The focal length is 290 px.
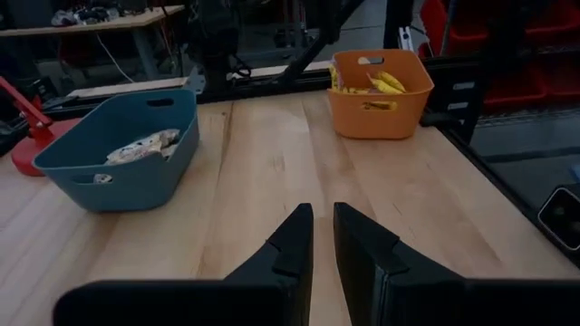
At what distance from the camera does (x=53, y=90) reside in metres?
2.025

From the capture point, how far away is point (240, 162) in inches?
16.67

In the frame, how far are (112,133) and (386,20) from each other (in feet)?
1.715

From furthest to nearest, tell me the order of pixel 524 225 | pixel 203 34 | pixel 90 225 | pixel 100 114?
pixel 203 34 > pixel 100 114 > pixel 90 225 > pixel 524 225

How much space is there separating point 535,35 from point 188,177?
5.583 feet

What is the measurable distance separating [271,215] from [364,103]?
0.199 m

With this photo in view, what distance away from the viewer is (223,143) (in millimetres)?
471

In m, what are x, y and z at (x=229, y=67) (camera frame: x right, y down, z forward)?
(-0.127, -0.201, 0.600)

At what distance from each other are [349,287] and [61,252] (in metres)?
0.358

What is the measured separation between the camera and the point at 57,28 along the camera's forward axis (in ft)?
6.916

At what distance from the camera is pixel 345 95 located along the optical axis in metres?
0.400

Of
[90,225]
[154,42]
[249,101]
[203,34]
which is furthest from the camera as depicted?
[154,42]

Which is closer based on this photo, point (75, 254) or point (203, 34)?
point (75, 254)

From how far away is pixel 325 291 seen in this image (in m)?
0.255

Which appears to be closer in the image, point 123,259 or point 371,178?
point 123,259

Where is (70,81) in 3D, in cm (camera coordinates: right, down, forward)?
(-242.1, -92.3, 317.0)

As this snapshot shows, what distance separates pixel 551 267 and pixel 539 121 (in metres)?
1.790

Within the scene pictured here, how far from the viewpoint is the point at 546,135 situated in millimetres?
1636

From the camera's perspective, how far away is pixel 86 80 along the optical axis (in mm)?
3180

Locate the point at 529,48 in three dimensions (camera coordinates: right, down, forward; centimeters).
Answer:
(112.3, -55.3, 137.1)

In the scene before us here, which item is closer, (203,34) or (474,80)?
(203,34)

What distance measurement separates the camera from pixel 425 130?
0.454 metres

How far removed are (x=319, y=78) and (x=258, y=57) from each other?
2.759 metres
